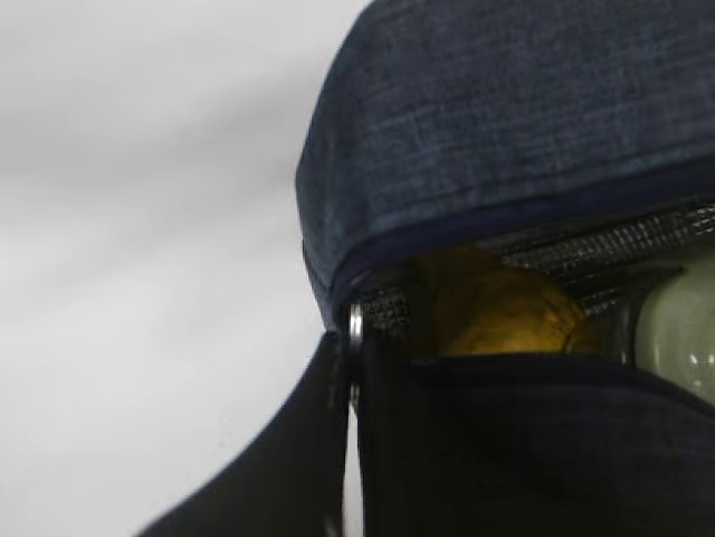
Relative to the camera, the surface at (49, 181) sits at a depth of 0.337 m.
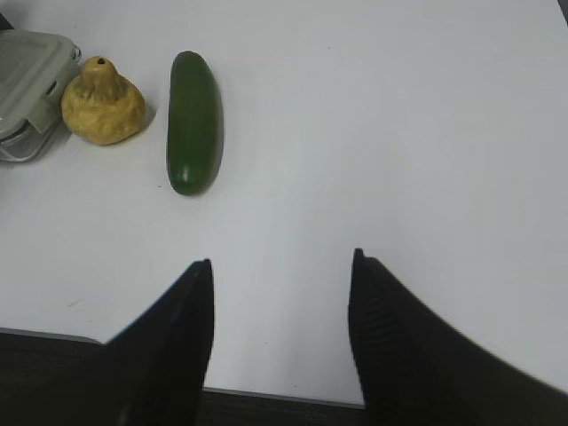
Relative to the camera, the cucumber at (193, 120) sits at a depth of 0.404 m.
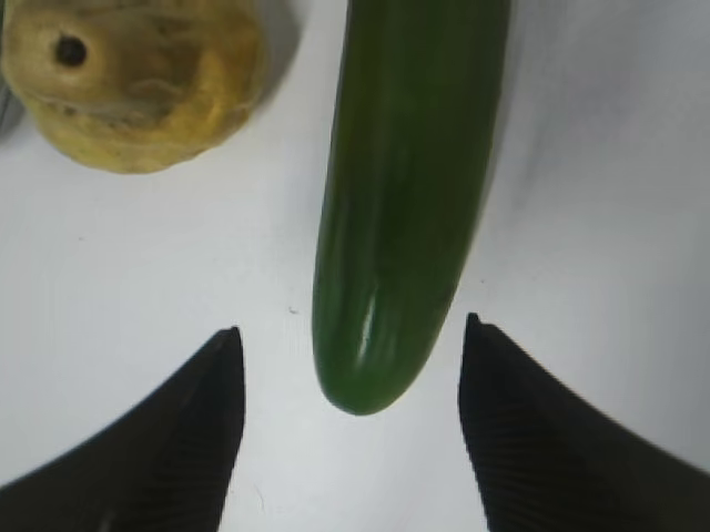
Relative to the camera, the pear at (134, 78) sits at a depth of 0.123 m.
